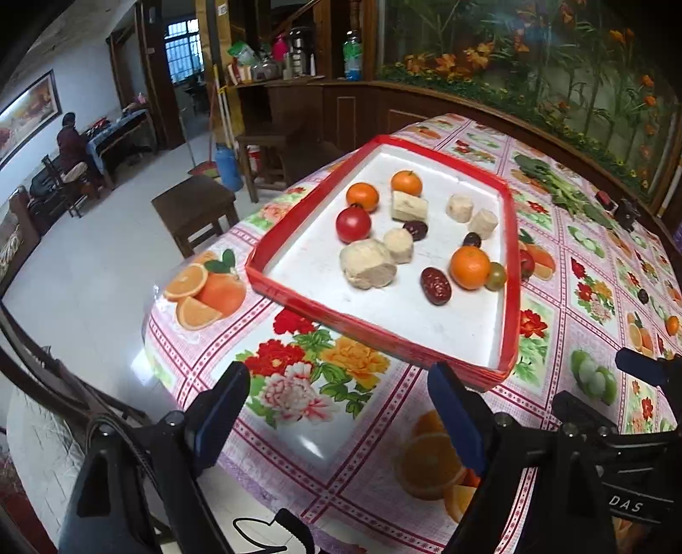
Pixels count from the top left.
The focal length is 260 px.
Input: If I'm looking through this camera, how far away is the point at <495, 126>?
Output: 35.9 inches.
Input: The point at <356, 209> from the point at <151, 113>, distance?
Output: 152.5 inches.
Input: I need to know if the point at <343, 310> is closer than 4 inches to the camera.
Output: No.
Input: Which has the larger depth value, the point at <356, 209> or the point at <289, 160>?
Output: The point at <289, 160>.
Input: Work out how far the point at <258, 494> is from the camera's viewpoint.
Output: 4.9 inches.
